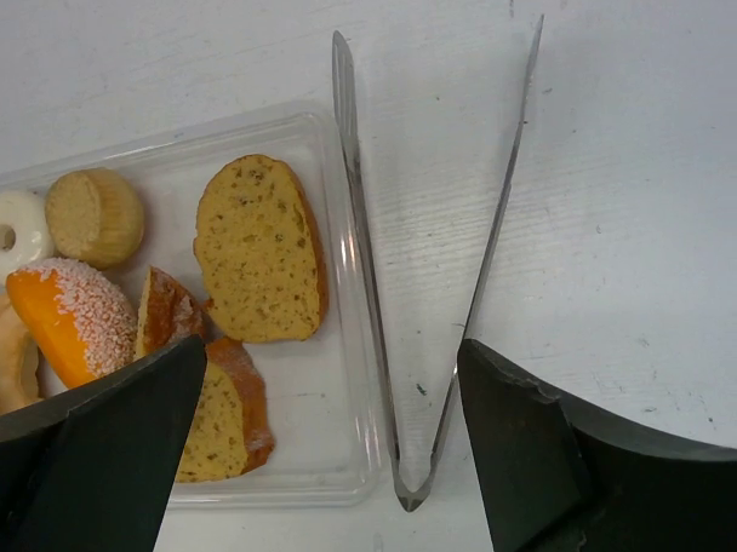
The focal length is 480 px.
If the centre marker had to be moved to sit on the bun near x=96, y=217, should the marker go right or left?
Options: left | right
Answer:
left
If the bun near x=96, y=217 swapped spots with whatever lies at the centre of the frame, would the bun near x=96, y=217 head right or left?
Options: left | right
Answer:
right
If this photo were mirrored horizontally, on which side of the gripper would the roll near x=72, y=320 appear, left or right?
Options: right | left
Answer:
right
